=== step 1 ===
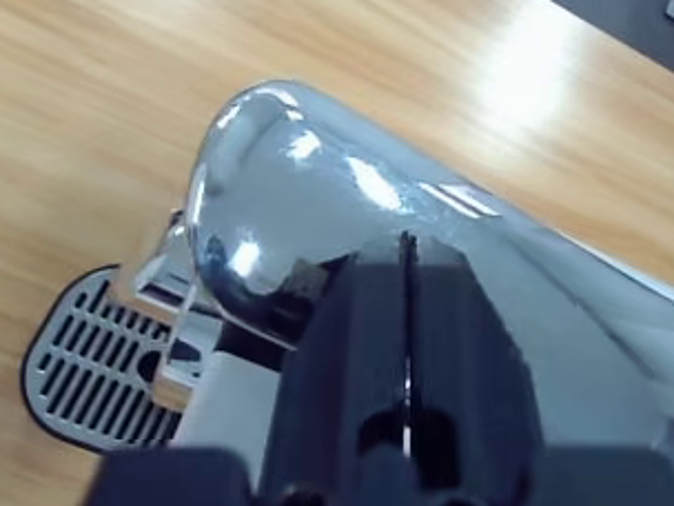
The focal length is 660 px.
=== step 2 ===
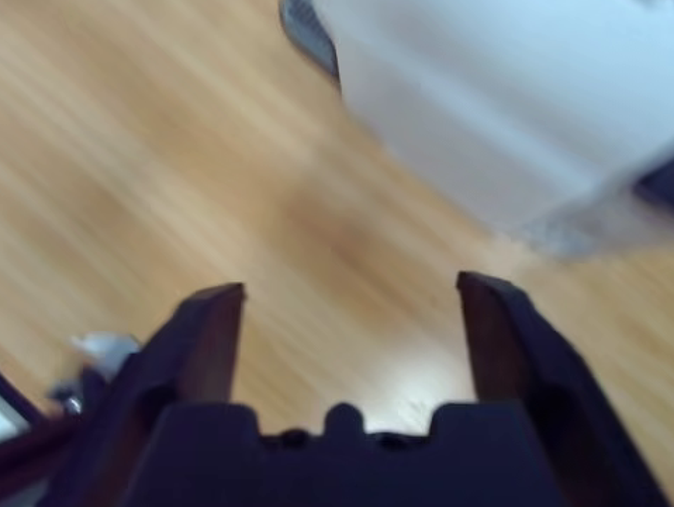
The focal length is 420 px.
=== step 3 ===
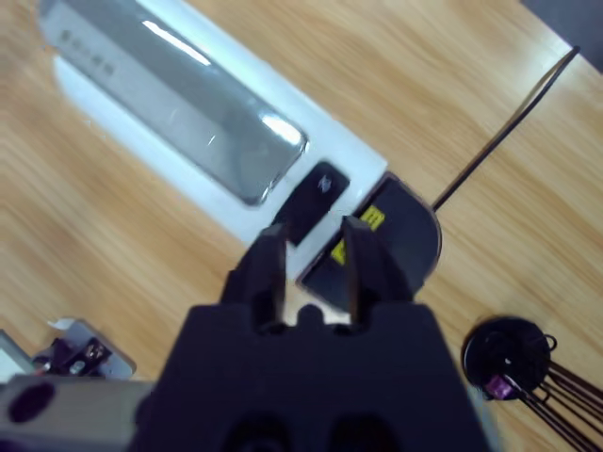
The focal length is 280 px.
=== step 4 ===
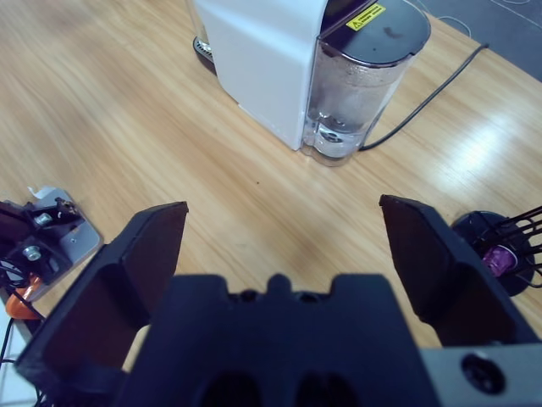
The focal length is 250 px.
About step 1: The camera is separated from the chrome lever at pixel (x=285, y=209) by 12 cm.
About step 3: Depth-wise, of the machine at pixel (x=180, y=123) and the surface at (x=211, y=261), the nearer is the machine at pixel (x=180, y=123).
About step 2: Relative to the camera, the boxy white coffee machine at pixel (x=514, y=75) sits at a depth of 19 cm.
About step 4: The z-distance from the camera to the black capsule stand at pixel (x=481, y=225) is 33 cm.
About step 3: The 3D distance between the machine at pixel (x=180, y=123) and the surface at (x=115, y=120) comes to 5 cm.
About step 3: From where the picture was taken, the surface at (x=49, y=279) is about 39 cm away.
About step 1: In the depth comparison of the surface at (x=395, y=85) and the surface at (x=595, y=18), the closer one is the surface at (x=395, y=85).
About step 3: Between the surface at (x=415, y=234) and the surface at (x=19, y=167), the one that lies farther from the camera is the surface at (x=19, y=167).
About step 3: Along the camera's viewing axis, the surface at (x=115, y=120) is 17 cm out.
